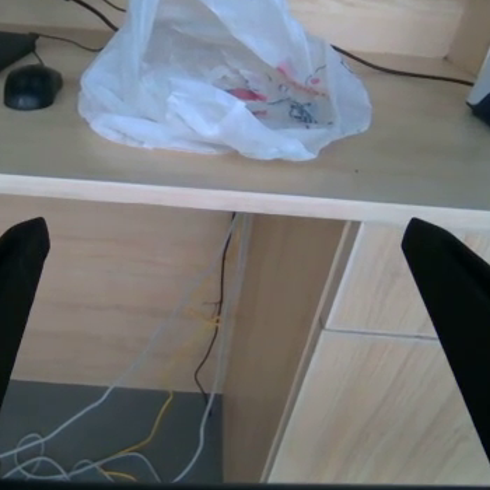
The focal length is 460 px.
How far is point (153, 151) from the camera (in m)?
0.415
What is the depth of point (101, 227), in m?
0.984
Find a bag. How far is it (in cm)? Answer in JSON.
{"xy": [226, 76], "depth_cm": 58.5}
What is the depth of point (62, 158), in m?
0.396
